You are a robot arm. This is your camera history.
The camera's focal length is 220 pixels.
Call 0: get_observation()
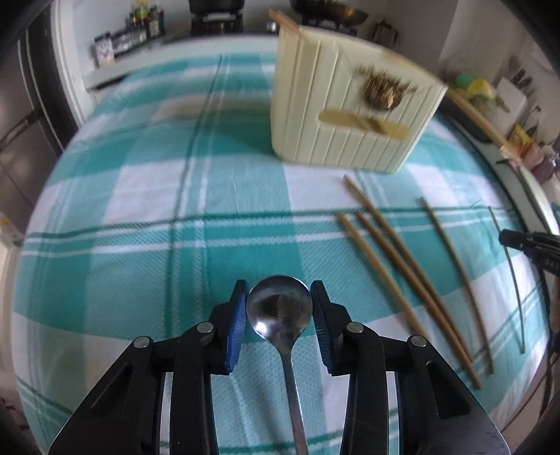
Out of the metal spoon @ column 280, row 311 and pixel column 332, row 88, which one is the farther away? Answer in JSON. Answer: {"result": "pixel column 332, row 88"}
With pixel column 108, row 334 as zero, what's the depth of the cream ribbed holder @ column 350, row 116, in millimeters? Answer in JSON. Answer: {"result_mm": 53}
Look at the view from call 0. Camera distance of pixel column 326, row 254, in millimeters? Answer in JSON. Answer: {"result_mm": 164}
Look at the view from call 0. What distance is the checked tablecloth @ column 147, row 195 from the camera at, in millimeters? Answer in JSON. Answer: {"result_mm": 174}
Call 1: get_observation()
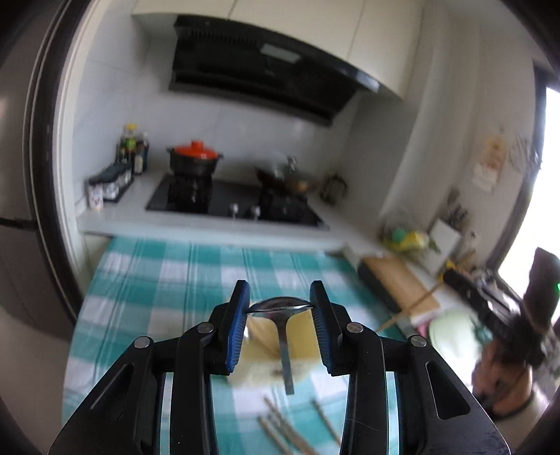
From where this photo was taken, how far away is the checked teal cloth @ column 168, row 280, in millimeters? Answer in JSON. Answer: {"result_mm": 510}
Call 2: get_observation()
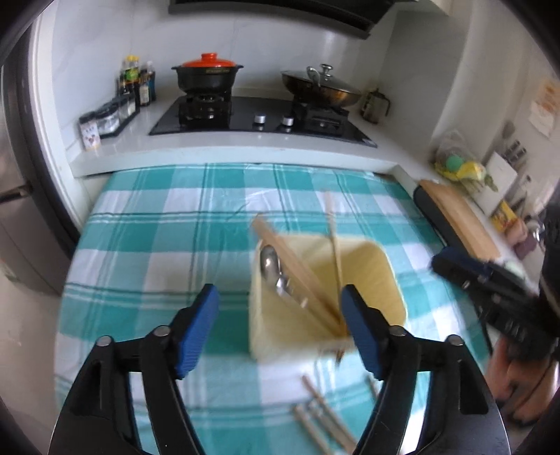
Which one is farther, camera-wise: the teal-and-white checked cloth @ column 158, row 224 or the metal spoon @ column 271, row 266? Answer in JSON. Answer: {"result": "teal-and-white checked cloth"}
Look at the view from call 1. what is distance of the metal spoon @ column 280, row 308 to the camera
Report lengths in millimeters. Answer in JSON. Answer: {"result_mm": 105}
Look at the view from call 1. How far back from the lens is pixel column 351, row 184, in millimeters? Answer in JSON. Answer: {"result_mm": 1197}
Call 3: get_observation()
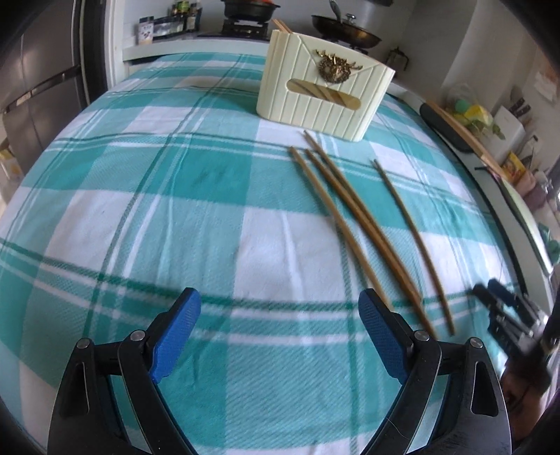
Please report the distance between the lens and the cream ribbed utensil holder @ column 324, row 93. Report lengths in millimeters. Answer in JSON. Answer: {"result_mm": 225}
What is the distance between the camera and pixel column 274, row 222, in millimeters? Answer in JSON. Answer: {"result_mm": 170}
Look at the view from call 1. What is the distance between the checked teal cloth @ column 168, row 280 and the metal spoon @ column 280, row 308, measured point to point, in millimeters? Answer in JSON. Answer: {"result_mm": 507}
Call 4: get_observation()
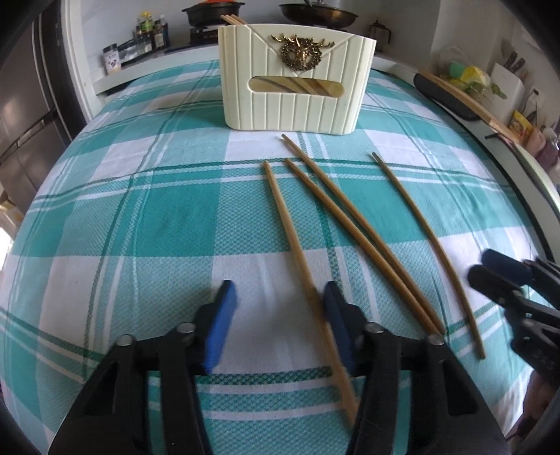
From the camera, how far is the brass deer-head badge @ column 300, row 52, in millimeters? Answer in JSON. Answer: {"result_mm": 149}
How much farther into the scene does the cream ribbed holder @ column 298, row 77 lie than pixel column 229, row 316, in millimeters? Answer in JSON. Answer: {"result_mm": 71}
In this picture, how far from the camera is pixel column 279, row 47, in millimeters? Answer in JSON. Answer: {"result_mm": 147}
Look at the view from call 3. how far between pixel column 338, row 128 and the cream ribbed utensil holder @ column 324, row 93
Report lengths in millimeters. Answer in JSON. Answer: {"result_mm": 57}
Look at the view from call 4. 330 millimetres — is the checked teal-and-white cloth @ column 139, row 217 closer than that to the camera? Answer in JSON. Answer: {"result": true}
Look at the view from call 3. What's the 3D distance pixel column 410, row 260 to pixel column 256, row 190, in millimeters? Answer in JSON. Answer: {"result_mm": 160}
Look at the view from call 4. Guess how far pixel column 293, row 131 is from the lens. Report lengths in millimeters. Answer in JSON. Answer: {"result_mm": 230}
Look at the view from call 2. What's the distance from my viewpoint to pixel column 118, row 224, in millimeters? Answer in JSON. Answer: {"result_mm": 354}
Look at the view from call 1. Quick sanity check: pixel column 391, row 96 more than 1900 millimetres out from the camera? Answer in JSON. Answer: {"result": false}
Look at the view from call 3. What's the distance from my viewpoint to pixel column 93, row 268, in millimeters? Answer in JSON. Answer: {"result_mm": 112}
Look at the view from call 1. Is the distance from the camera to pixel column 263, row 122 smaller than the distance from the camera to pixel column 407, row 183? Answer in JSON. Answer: {"result": false}
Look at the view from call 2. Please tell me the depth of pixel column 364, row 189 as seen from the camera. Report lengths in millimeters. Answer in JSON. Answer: {"result_mm": 572}
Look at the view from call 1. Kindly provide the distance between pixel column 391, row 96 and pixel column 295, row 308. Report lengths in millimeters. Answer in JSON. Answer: {"result_mm": 1204}
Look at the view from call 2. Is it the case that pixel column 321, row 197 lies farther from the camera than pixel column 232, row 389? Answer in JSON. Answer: {"result": true}
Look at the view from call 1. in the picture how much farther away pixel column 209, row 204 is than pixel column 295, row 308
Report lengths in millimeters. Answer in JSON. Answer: {"result_mm": 719}
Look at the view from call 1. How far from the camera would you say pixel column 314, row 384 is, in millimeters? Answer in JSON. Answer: {"result_mm": 376}
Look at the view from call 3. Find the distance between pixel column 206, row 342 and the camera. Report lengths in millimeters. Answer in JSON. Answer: {"result_mm": 110}
